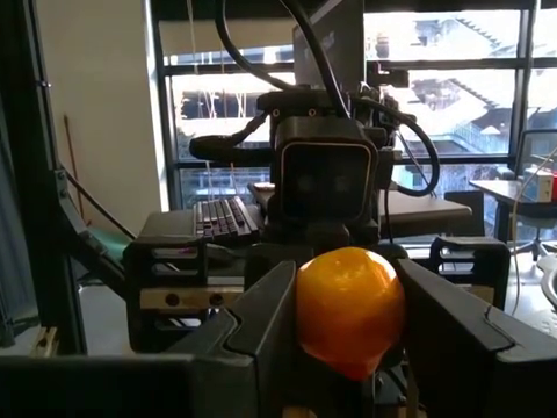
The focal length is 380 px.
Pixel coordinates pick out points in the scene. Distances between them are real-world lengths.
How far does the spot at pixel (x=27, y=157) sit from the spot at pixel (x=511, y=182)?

254.8 cm

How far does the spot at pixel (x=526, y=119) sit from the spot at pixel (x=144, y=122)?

324.1 cm

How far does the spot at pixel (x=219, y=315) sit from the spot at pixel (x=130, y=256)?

12.2 cm

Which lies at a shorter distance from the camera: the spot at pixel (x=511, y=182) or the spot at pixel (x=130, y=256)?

The spot at pixel (x=130, y=256)

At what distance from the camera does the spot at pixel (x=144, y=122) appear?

323.3 cm

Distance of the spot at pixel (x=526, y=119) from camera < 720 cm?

Yep

